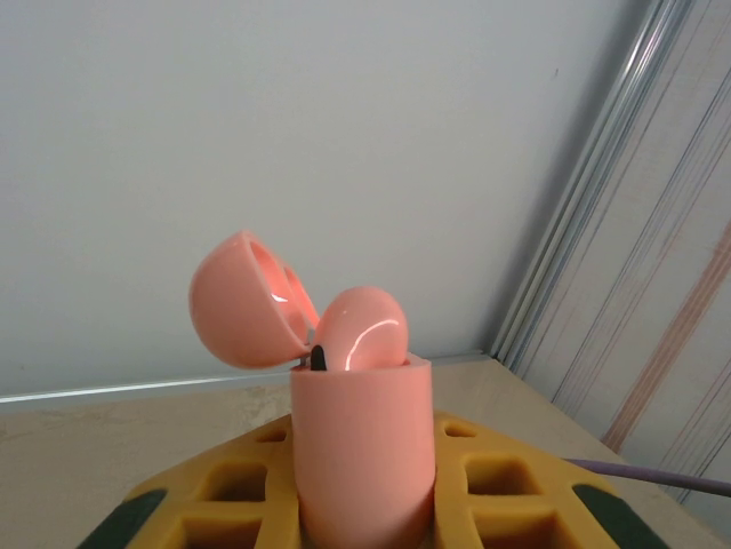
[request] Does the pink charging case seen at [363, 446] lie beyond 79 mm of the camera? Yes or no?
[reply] no
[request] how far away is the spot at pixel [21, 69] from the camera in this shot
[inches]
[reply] about 16.1 in
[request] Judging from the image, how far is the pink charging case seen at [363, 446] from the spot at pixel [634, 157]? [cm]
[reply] about 88.5 cm
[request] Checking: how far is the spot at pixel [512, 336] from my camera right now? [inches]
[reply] about 37.0 in
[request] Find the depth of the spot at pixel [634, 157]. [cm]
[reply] about 77.1 cm
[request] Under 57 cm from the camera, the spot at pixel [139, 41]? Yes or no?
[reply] yes
